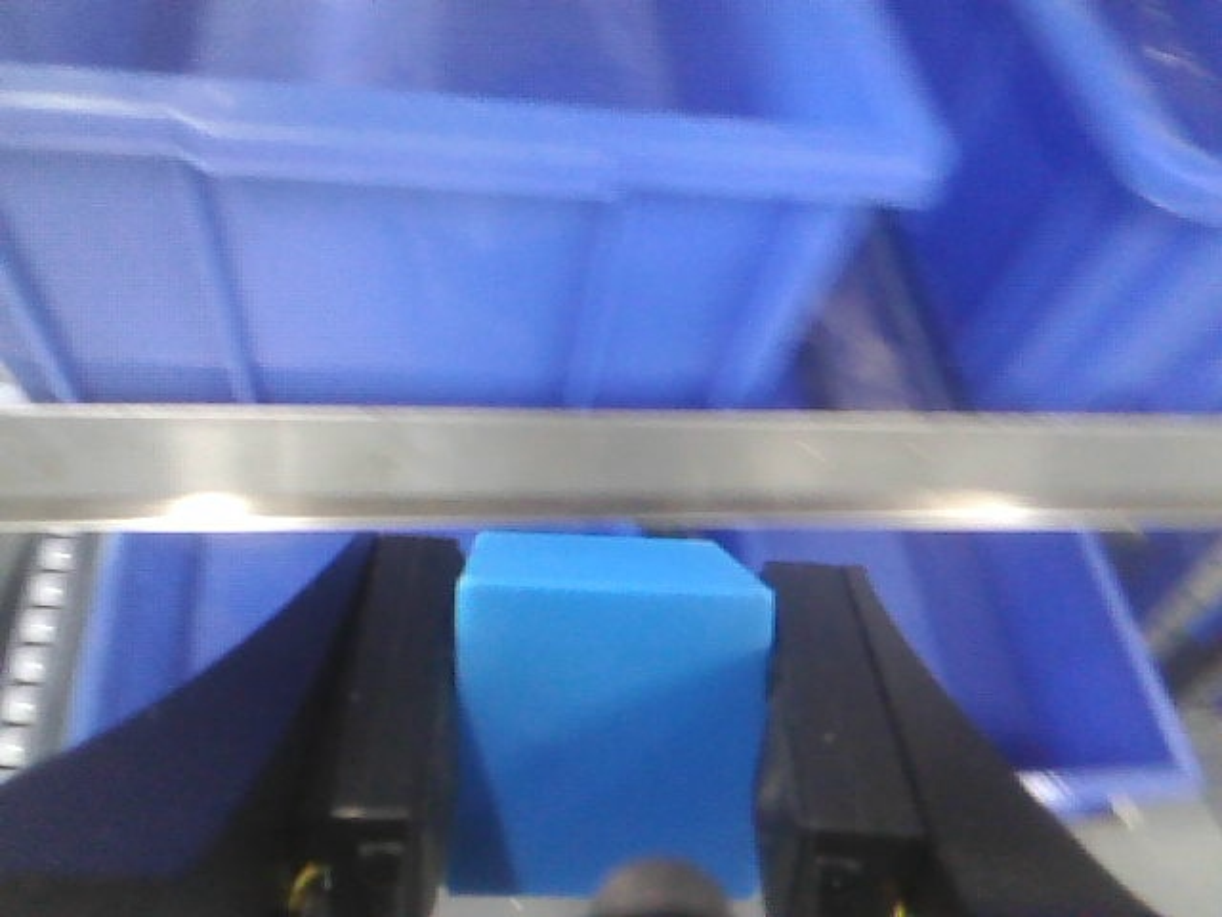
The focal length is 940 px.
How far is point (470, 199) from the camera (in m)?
0.319
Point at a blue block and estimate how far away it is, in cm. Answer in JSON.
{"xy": [611, 734], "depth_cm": 10.4}
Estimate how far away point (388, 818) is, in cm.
7.5
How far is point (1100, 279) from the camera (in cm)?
39.8
